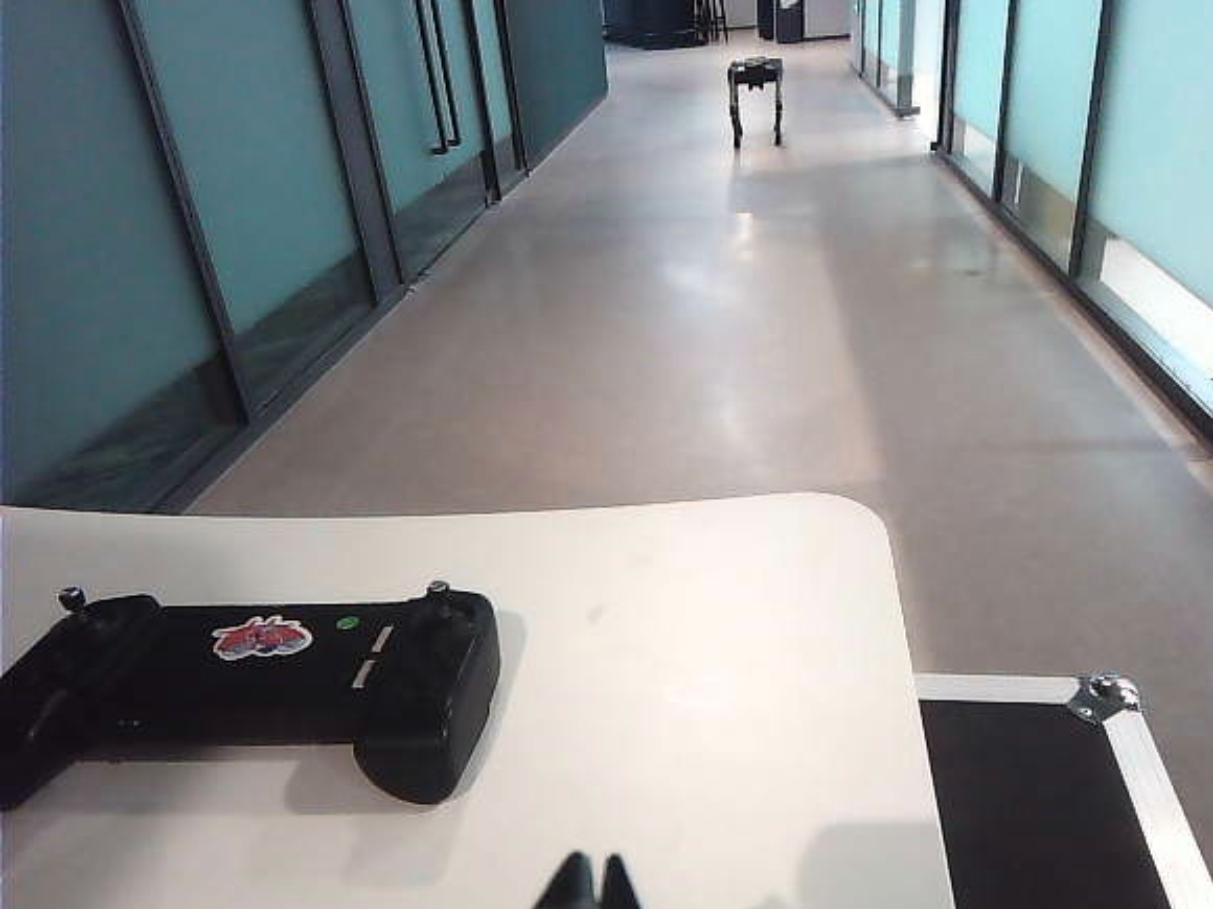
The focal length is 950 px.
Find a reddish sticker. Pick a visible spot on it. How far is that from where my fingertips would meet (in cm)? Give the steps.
Where the fingertips would meet: pixel (592, 868), depth ~ 9.6 cm
Reddish sticker: pixel (266, 636), depth ~ 45.5 cm
Ahead = object depth - fingertip depth = 45.5 - 9.6 = 35.9 cm
Right of the fingertips ~ -18.9 cm
Down from the fingertips ~ 2.8 cm
Total distance = sqrt(ahead**2 + right**2 + down**2) = sqrt(35.9**2 + (-18.9)**2 + 2.8**2) = 40.7 cm
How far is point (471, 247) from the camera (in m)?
4.026
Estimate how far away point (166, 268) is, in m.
2.114
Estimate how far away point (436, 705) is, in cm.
38.8
